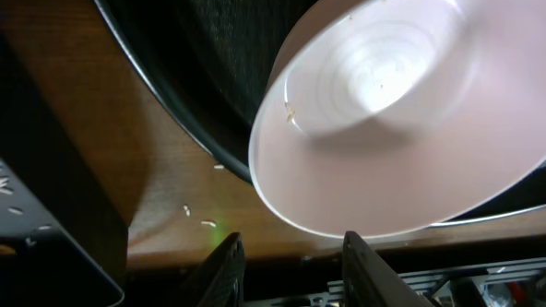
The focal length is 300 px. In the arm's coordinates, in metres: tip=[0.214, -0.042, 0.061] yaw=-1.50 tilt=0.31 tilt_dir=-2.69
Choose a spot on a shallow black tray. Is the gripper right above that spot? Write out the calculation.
Shallow black tray: at (199, 26)
Going straight down, the gripper lands at: (284, 173)
Gap right in the image ~ -0.028 m
Gap up in the image ~ 0.045 m
Image right, in the arm's axes = (cos(yaw), sin(yaw)) = (cos(-1.50), sin(-1.50)) = (0.071, -0.997)
Image up, in the arm's axes = (-sin(yaw), cos(yaw)) = (0.997, 0.071)
Move = gap right * image right + gap up * image up = -0.028 * (0.071, -0.997) + 0.045 * (0.997, 0.071) = (0.043, 0.031) m
New position = tip + move = (0.214, -0.042) + (0.043, 0.031) = (0.257, -0.011) m
Length of the move = sqrt(0.043**2 + 0.031**2) = 0.053 m
Lined up (within 0.02 m)? 0.053 >= 0.02, so no
